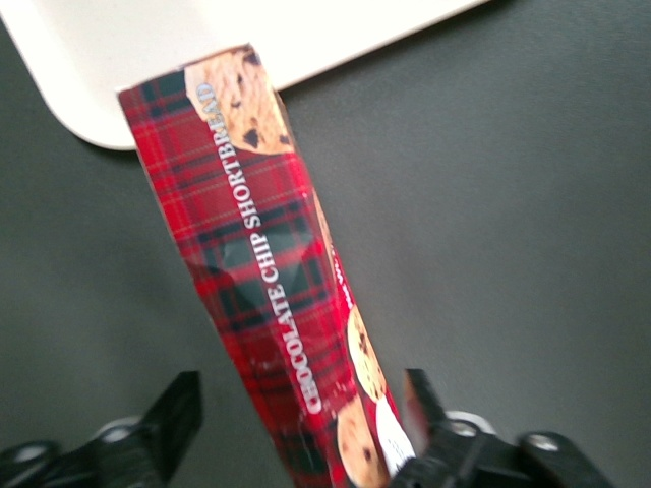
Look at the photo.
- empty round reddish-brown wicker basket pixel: not in frame
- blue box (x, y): blue box not visible
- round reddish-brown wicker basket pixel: round reddish-brown wicker basket not visible
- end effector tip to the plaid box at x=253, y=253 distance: 2.9 inches
